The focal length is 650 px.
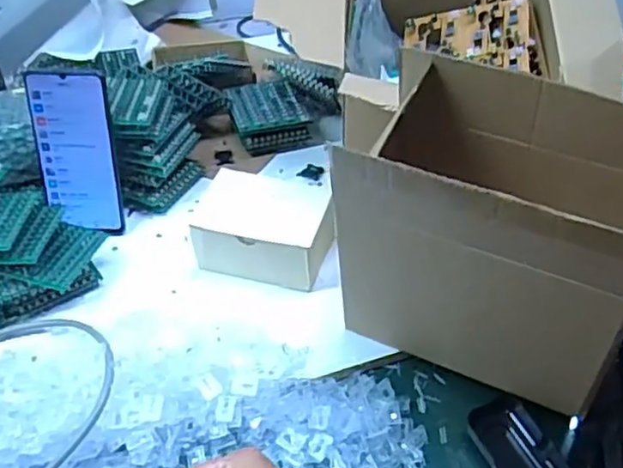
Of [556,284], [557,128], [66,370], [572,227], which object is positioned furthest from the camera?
[66,370]

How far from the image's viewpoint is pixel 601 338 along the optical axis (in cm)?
44.4

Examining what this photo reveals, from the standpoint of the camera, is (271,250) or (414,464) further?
(271,250)

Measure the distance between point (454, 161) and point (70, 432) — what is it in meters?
0.380

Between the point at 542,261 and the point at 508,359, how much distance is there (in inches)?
5.09

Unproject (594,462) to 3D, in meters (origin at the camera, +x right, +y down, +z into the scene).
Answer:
(0.222, 0.180, 0.488)

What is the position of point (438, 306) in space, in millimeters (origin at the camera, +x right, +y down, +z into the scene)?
(101, 57, 509)

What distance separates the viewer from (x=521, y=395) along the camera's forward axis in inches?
20.86

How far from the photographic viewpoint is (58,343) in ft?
1.906

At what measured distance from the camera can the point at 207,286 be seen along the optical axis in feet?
2.152

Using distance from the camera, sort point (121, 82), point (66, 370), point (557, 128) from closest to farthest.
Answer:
point (557, 128) → point (66, 370) → point (121, 82)

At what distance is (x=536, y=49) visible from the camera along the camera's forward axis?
0.674m

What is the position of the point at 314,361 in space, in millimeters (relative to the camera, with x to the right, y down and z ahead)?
(3, 116, 589)

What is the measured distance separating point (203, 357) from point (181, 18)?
2.112ft

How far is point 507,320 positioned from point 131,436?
12.23 inches

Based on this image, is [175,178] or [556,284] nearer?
[556,284]

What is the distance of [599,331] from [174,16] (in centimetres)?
80.4

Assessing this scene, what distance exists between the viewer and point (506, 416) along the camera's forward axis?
1.752ft

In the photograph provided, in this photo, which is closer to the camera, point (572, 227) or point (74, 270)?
point (572, 227)

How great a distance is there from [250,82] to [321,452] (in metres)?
0.472

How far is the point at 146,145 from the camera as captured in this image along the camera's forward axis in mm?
683

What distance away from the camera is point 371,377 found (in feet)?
1.894

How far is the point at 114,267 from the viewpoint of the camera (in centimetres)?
67.0
